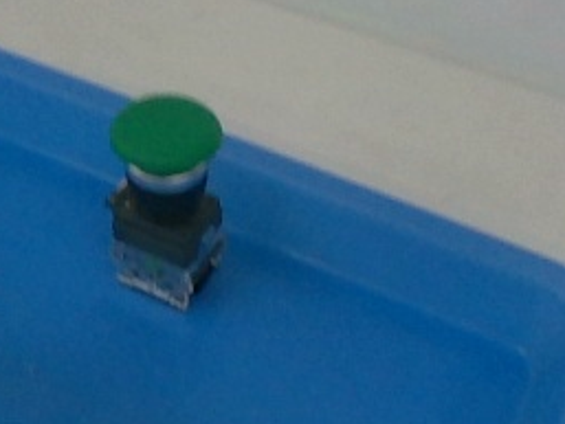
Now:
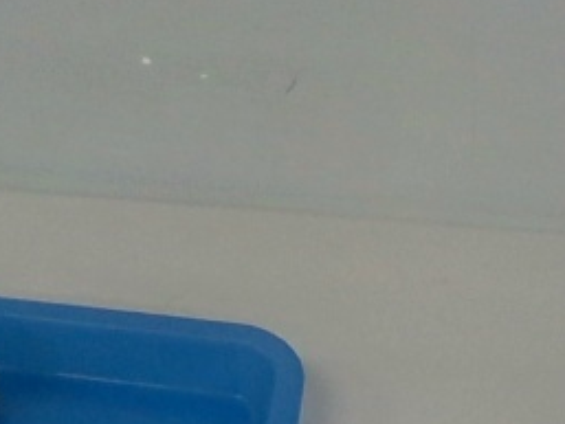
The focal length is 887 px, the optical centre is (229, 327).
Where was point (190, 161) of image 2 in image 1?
[503, 19]
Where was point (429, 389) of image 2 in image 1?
out of view
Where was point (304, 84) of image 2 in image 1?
out of view
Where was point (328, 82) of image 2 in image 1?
out of view
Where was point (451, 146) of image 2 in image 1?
out of view
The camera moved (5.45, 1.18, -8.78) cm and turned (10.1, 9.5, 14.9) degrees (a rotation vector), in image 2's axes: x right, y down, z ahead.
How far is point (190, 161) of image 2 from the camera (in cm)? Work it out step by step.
In image 1: (503, 19)
Lens distortion: small
Corrected for the turn = (503, 19) rotated by (-10.1, -9.5, -14.9) degrees = (279, 154)
Disparity in x = 279 - 190 = 89 px
Pixels from centre = 279 - 229 = 50 px
Depth = (focal length × move right - pixels from centre × move ahead) / disparity = (887 × 5.45 - 50 × (-8.78)) / 89 = (4834.15 - (-439)) / 89 = 5273.15 / 89 = 59.2 cm
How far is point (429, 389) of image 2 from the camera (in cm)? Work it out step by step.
In image 1: out of view, so can't triangulate
Depth by eye ≈ 44.5 cm
